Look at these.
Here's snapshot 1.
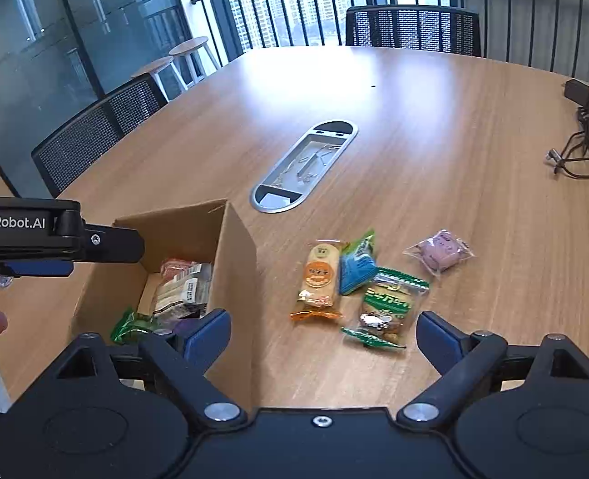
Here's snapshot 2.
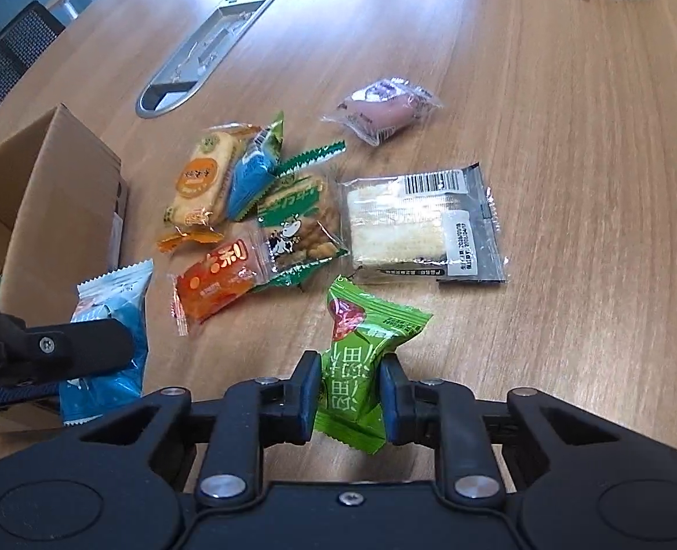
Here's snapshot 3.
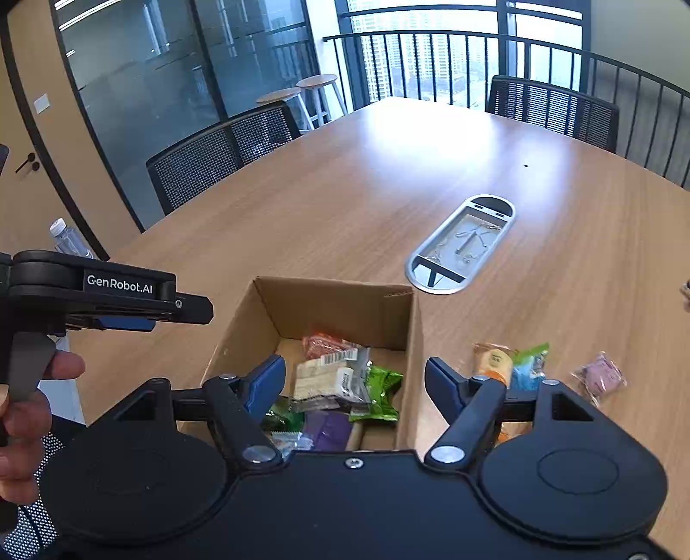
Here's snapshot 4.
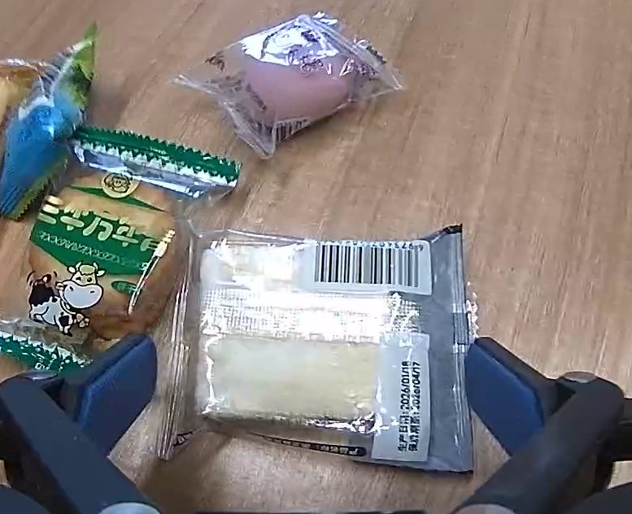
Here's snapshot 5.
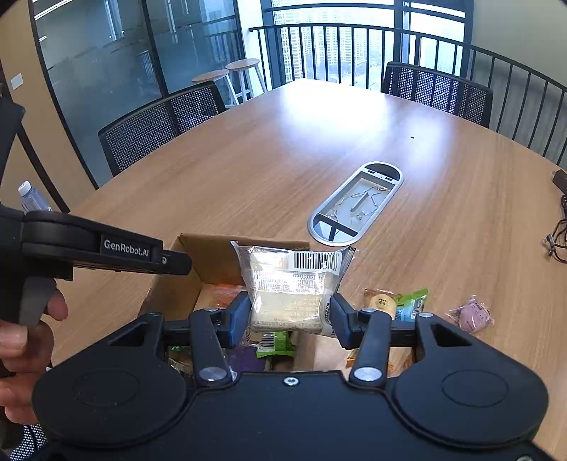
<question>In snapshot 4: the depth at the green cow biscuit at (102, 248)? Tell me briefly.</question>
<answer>It's about 17.3 cm away.</answer>
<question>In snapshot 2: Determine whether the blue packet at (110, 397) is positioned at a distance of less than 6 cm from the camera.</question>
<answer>No.</answer>
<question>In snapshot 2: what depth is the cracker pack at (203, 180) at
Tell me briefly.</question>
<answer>That's 26.9 cm.</answer>
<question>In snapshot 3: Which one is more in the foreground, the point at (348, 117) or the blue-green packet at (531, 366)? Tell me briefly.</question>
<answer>The blue-green packet at (531, 366) is nearer.</answer>
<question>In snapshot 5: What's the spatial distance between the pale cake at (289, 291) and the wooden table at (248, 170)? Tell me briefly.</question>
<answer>Estimated: 44.3 cm.</answer>
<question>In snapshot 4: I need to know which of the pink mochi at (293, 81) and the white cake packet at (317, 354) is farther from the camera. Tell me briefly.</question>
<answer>Looks like the pink mochi.</answer>
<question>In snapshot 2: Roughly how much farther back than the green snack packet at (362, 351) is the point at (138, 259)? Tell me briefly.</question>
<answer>15.0 cm.</answer>
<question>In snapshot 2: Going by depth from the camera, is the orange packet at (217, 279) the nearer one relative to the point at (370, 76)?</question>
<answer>Yes.</answer>
